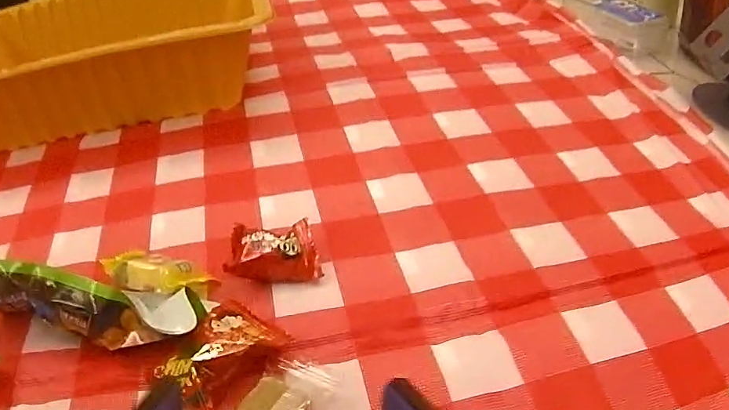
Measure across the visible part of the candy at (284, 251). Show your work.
Actual size ≈ 3.6 cm
Edge pixels: (231, 256), (315, 249)
Size in the image = √((315 − 231)² + (256 − 249)²) = 84 px
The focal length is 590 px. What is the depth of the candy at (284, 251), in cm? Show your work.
Distance from the camera = focal length × actual size ÷ size in the image = 590 × 3.6 ÷ 84 = 25.3 cm
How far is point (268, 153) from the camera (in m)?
0.33
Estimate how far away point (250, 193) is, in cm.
30.4
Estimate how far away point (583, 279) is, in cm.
22.8
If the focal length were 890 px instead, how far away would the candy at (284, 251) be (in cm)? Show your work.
Distance from the camera = focal length × actual size ÷ size in the image = 890 × 3.6 ÷ 84 = 38.1 cm
